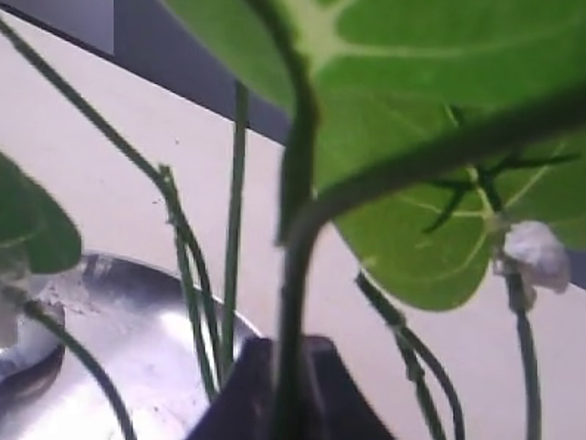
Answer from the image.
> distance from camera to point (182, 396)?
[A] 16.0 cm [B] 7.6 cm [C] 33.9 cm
[C]
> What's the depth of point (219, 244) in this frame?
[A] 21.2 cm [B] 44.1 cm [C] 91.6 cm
[B]
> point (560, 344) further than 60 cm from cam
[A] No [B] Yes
[A]
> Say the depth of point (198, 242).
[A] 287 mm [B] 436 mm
[B]
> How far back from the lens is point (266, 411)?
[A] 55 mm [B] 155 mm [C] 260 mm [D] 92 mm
[D]
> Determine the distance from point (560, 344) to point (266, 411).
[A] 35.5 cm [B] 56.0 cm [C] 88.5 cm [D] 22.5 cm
[A]
